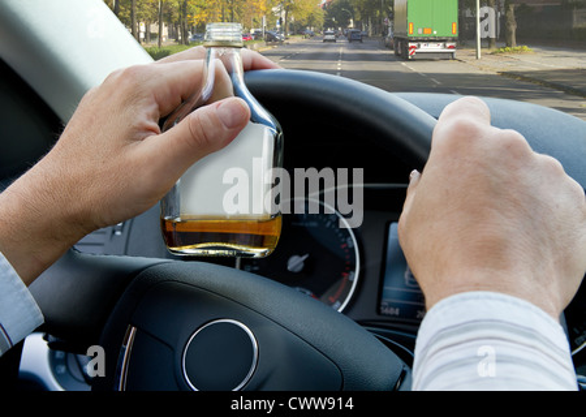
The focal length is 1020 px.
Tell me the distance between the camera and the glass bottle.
741 mm
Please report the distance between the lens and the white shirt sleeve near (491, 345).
608 mm
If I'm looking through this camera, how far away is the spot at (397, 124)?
869 mm
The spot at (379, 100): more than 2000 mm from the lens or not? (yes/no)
no
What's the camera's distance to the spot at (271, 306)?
899 mm
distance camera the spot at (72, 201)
848 mm
